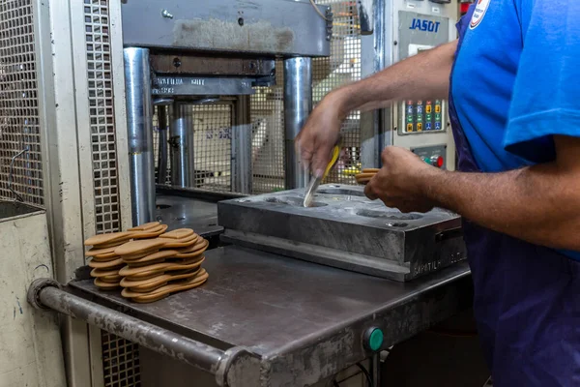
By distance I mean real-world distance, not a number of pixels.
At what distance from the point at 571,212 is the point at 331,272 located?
57 centimetres

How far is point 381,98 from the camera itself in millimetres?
1345

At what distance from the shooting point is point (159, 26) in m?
1.33

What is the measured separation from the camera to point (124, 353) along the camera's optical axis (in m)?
1.27

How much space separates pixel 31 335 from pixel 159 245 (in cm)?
32

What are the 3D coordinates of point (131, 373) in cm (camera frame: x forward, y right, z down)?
(130, -35, 40)

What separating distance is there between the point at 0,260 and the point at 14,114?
362 millimetres

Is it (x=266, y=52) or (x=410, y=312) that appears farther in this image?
(x=266, y=52)

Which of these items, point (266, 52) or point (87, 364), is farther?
point (266, 52)

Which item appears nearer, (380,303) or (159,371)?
(380,303)

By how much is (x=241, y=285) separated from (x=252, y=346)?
0.98 ft

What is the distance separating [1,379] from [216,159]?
1.33 meters

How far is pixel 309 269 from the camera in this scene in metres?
1.22

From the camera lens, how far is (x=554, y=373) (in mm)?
849

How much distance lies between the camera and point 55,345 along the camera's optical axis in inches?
45.8

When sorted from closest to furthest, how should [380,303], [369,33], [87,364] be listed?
[380,303] → [87,364] → [369,33]

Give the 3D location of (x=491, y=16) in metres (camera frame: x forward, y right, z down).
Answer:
(0.86, 0.29, -0.26)

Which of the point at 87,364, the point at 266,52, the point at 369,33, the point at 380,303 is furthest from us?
the point at 369,33

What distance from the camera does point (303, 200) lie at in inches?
56.6

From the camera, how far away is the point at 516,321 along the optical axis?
898 mm

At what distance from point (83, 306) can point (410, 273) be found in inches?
23.4

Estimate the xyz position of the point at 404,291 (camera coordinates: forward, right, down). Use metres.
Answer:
(1.07, 0.21, 0.18)

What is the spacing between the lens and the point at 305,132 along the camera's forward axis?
52.7 inches
